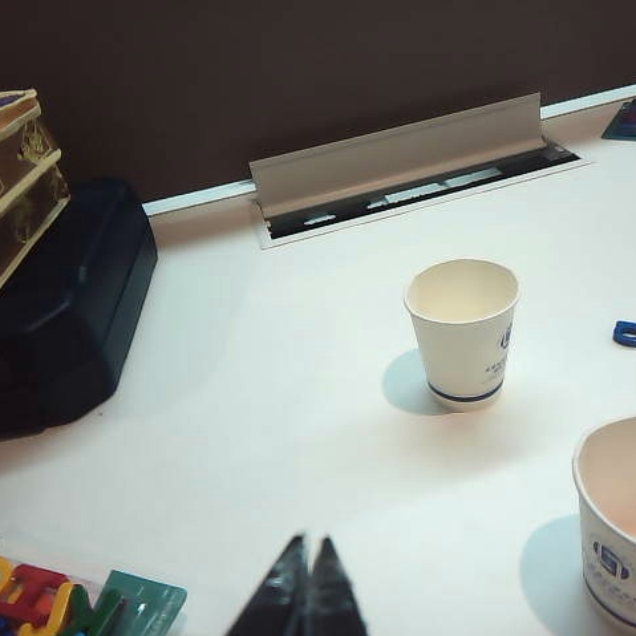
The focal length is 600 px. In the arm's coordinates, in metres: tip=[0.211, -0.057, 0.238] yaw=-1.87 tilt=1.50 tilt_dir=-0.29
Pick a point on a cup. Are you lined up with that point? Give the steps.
Cup: at (461, 299)
Going straight down, the gripper lands: below the image
Error right in the image ≈ 0.047 m
Error up in the image ≈ 0.301 m
Image right, in the arm's axes = (cos(yaw), sin(yaw)) = (cos(-1.87), sin(-1.87)) = (-0.295, -0.956)
Image up, in the arm's axes = (-sin(yaw), cos(yaw)) = (0.956, -0.295)
Move = error right × image right + error up × image up = 0.047 × (-0.295, -0.956) + 0.301 × (0.956, -0.295) = (0.274, -0.134) m
Goal = tip + move = (0.211, -0.057) + (0.274, -0.134) = (0.485, -0.191) m
Length of the move = √(0.274² + (-0.134)²) = 0.305 m
Lined up (within 0.02 m)? 0.305 ≥ 0.02, so no
